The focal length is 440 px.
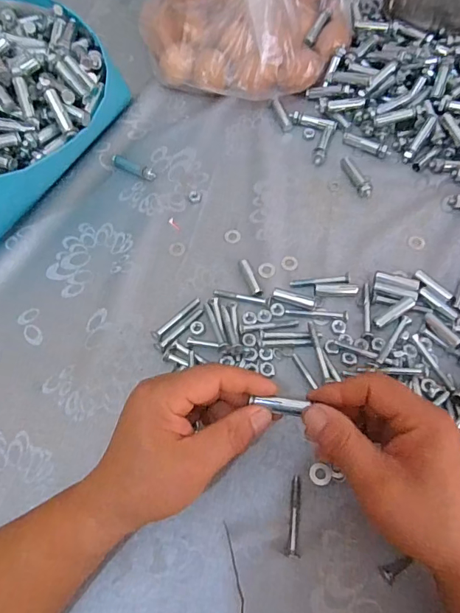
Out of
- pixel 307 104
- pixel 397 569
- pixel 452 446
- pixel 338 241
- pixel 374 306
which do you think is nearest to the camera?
pixel 452 446

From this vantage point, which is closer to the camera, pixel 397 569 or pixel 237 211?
pixel 397 569

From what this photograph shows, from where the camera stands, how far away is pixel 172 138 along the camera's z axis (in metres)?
0.511

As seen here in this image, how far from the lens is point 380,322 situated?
1.279 ft

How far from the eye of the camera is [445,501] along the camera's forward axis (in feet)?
0.806

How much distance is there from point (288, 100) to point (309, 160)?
0.090 metres

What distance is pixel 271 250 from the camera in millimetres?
435

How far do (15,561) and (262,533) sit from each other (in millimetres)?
167

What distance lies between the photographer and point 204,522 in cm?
33.2

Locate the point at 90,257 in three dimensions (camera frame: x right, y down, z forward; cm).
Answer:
(-14.2, -5.0, 44.3)

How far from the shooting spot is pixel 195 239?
1.468 feet

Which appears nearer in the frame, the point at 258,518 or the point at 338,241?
the point at 258,518

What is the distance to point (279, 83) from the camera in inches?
19.19

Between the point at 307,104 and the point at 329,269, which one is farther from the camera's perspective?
the point at 307,104

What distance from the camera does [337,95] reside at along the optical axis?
50.0 centimetres

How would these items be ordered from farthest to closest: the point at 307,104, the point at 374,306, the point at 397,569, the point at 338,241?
the point at 307,104 > the point at 338,241 > the point at 374,306 > the point at 397,569

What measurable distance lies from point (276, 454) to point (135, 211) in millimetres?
283

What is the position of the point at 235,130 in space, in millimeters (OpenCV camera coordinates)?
(6, -207, 511)

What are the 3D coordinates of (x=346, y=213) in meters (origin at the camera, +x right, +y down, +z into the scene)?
(0.121, -0.097, 0.453)

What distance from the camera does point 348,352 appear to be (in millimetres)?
383

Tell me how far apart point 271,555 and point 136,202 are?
355mm

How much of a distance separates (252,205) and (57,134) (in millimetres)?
200

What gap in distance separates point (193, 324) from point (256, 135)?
0.811ft
